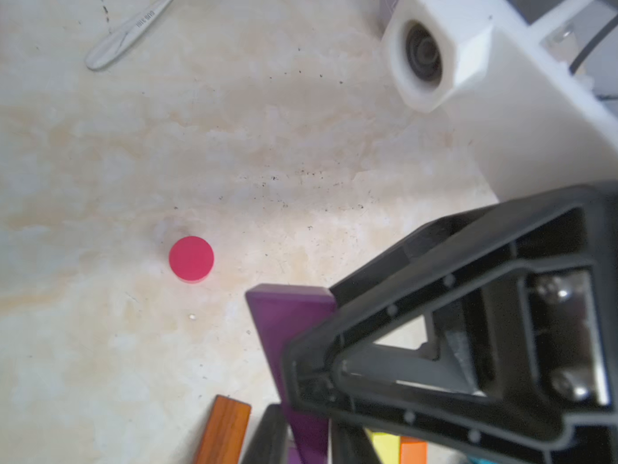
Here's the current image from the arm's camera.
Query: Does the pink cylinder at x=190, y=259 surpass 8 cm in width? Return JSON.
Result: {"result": false}
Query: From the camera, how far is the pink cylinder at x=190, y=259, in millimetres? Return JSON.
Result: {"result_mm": 206}
